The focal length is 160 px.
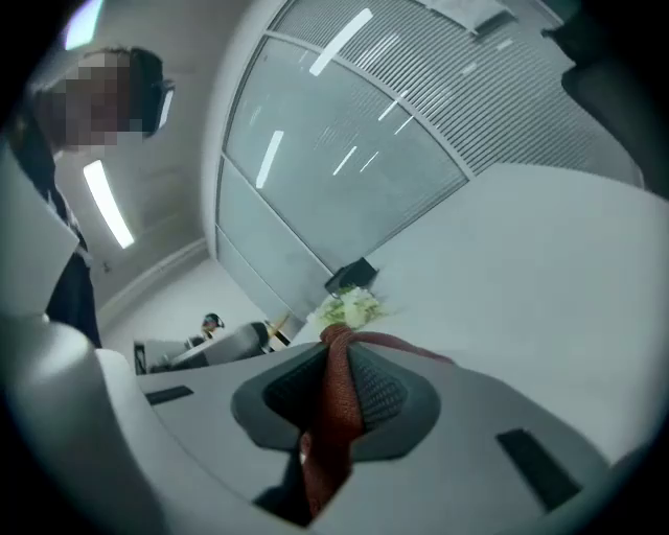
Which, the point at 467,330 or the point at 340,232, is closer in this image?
the point at 467,330

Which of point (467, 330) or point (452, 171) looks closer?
point (467, 330)

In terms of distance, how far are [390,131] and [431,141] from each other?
19.5 centimetres

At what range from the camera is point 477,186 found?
41.7 cm

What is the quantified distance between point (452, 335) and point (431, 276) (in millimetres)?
153

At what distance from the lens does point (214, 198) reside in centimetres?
154.9

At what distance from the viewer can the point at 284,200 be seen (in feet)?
3.647

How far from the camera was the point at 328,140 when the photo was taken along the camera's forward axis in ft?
2.439

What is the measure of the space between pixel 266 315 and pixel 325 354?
294.1 cm

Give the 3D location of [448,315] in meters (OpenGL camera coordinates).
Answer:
(0.151, -0.068, -0.184)

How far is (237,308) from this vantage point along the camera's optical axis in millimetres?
2410

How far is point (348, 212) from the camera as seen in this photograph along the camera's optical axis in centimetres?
93.5

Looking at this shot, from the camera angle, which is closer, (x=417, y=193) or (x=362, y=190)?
(x=417, y=193)

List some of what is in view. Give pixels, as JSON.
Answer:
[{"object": "cloth", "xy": [338, 418]}]

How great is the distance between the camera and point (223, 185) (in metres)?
1.400

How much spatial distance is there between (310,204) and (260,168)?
21.41 inches

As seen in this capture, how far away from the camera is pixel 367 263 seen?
56.5cm

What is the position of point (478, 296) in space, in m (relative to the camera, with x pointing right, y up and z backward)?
(0.182, -0.040, -0.163)
